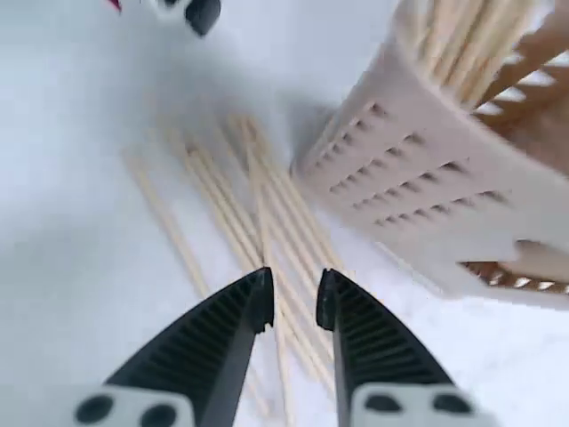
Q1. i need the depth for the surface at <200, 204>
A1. I'd estimate 0.256 meters.

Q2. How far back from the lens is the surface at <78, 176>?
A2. Maybe 0.244 meters.

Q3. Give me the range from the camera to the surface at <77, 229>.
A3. It's 0.240 meters away.

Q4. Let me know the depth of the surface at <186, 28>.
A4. Around 0.271 meters.

